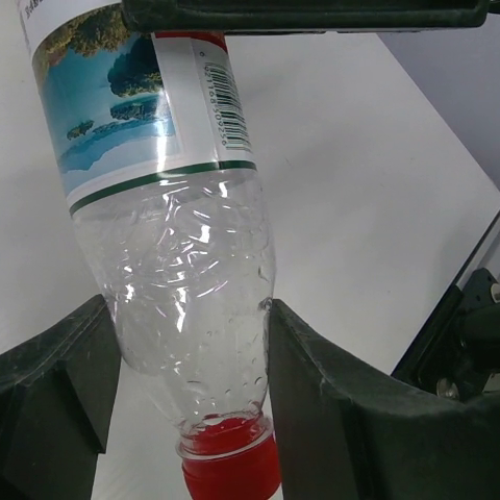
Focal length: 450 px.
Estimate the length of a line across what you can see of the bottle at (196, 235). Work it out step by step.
Actual size ≈ 5.2 cm
Edges: (89, 263), (265, 218)
Size in pixels = √((265 - 89)² + (263 - 218)²) = 182 px
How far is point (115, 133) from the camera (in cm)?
11.8
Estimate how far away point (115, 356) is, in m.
0.13
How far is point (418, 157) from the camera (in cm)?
55.5
